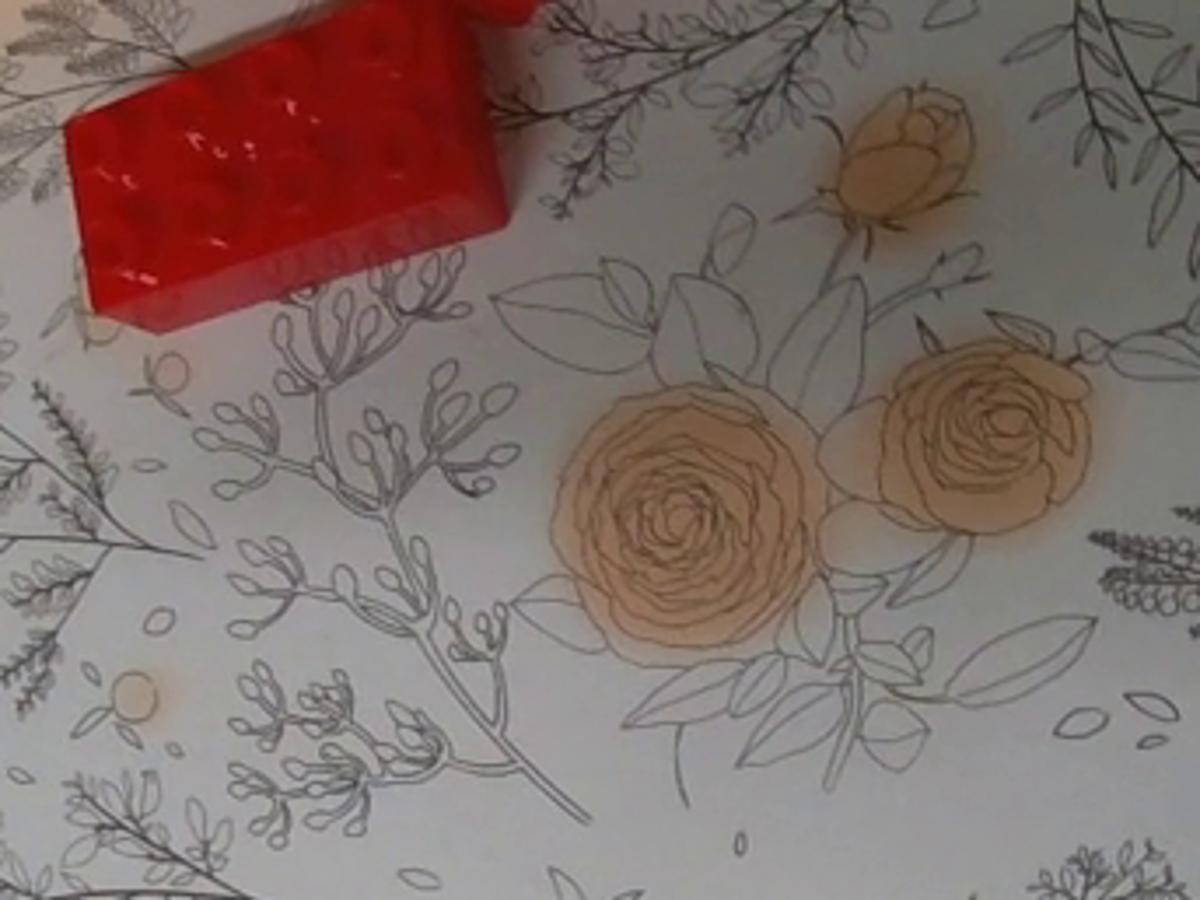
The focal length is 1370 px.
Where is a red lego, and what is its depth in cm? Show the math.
Position in the image: (330, 152)
Edge pixels: (81, 222), (485, 97)
Size in pixels = √((485 − 81)² + (222 − 97)²) = 423 px
Actual size ≈ 6.5 cm
Distance = focal length × actual size ÷ size in pixels = 1370 × 6.5 ÷ 423 = 21.1 cm
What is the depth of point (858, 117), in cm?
18.8
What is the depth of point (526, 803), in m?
0.208
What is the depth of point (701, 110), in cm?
19.6
